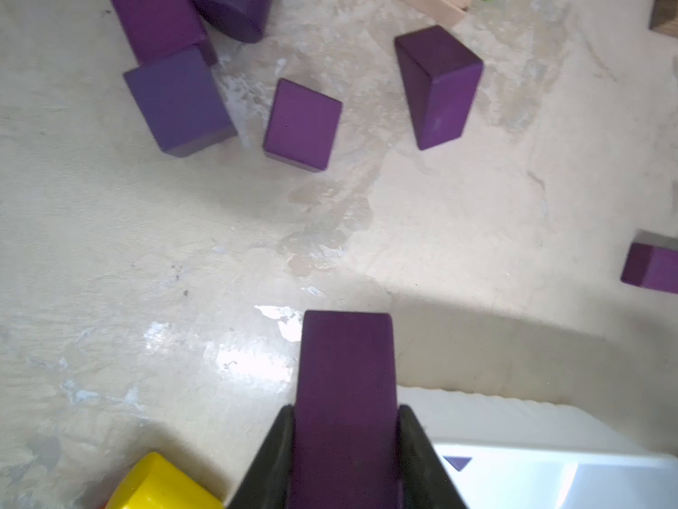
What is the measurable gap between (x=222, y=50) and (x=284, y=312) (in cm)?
13.0

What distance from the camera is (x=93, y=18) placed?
0.440ft

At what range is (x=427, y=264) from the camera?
0.189 m

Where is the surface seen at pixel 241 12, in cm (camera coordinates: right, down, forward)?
(-3.9, -9.3, 12.2)

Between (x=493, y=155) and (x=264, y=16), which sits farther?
(x=493, y=155)

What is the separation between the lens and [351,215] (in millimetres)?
173

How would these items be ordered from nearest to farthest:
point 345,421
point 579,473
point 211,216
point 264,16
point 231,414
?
point 345,421 → point 264,16 → point 211,216 → point 231,414 → point 579,473

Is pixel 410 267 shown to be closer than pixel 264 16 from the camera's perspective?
No

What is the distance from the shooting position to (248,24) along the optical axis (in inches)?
5.04

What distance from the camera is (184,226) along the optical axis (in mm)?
157

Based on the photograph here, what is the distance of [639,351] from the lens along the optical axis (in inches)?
9.56

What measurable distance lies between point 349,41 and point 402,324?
155mm

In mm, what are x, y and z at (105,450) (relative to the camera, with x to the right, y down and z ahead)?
(-127, 100, 170)

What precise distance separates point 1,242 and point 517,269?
284 millimetres

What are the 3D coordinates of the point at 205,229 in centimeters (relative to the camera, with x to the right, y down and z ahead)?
(-6.9, -1.2, 15.9)

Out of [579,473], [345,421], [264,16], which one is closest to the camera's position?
[345,421]

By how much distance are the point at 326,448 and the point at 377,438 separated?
0.046 feet

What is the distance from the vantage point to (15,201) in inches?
5.56

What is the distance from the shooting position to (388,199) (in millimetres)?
176

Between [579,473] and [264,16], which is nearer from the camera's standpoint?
[264,16]

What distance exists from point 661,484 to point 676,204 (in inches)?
7.20

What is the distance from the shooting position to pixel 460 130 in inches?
6.75

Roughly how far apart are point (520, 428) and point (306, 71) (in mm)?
216
